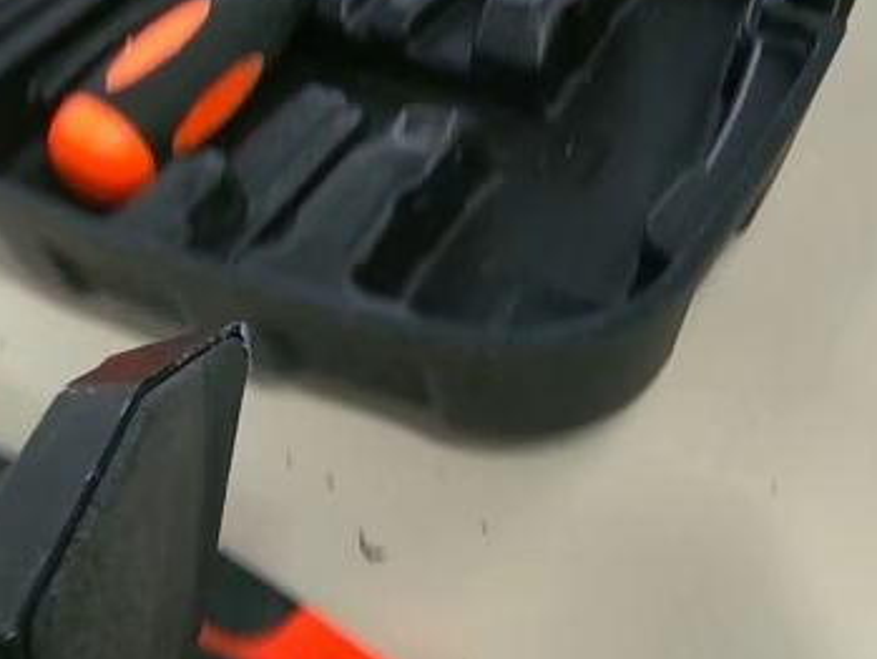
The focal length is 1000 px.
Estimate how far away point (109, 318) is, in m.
0.173
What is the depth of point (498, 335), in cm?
13.9
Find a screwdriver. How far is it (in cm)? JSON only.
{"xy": [187, 71], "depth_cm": 19.0}
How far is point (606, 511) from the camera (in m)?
0.148
